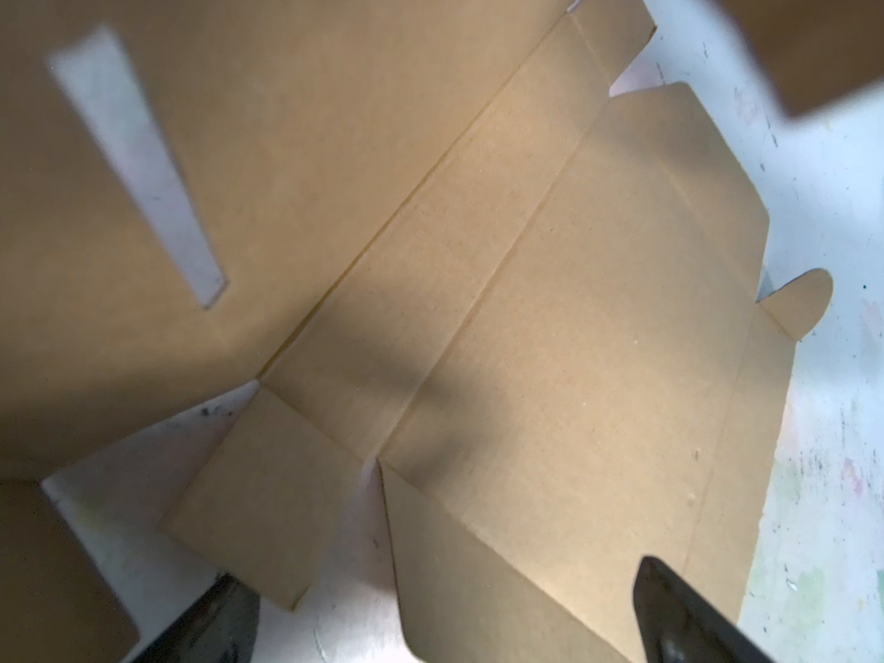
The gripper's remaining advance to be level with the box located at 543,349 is 3 in.
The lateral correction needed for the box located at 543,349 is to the right.
